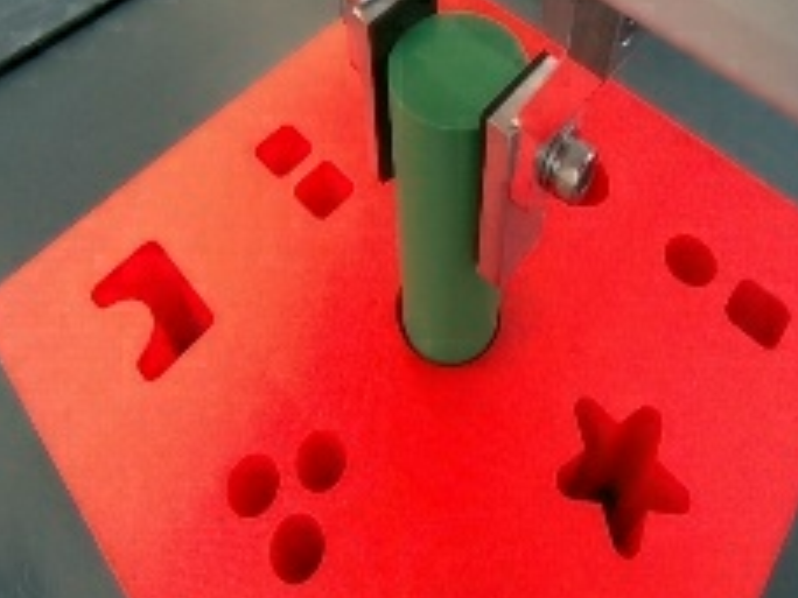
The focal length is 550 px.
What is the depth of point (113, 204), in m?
0.204
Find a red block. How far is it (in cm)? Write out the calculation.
Pixel: (309, 522)
Edge pixels: (38, 259), (769, 569)
Span in pixels = sqrt((769 - 38)^2 + (569 - 259)^2) = 794 px
True span: about 24.4 cm
Depth = focal length * true span / span in pixels = 550 * 24.4 / 794 = 16.9 cm
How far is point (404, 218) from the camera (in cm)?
14.3
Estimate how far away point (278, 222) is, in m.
0.200
